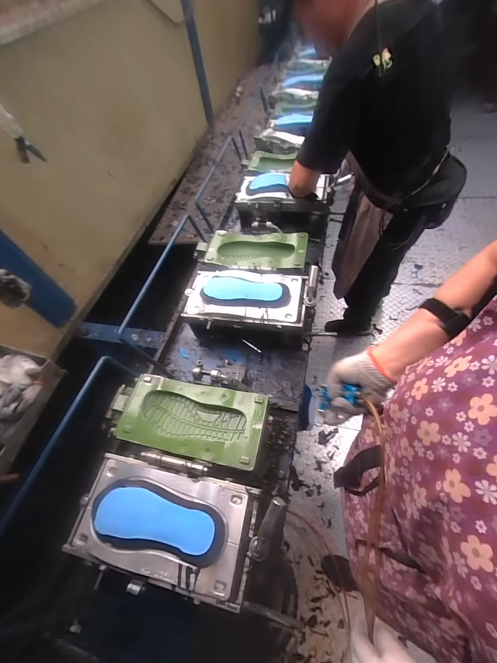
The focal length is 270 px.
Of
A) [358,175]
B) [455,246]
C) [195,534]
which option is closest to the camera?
[195,534]

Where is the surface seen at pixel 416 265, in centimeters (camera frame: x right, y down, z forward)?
(124.8, -49.3, 202.5)

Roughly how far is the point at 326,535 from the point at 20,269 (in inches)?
65.08

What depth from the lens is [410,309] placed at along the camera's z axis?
1.783 metres

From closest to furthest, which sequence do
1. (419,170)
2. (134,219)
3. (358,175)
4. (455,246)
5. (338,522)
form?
(419,170)
(358,175)
(338,522)
(134,219)
(455,246)

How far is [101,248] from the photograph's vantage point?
140.1 cm

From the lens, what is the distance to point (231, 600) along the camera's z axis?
473mm

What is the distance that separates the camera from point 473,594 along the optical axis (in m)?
0.189

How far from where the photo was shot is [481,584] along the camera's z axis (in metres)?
0.183

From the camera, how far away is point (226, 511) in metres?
0.546

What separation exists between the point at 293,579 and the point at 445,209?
4.978ft

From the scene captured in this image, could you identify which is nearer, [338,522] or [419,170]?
[419,170]

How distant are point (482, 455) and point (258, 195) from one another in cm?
124.2

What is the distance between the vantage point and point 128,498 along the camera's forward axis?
562 mm

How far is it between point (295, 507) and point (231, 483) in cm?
88.6

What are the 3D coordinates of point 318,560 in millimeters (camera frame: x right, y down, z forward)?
(293, 965, 1138)

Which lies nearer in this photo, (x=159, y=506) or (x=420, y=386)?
(x=420, y=386)

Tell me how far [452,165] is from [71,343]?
165.5cm

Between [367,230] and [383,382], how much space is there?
0.765 metres

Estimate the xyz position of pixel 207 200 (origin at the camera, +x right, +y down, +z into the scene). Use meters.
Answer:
(-0.282, -0.901, 1.891)

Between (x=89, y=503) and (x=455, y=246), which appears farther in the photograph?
(x=455, y=246)

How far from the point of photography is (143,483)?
0.580 metres

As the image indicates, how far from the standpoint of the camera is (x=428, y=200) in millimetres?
898
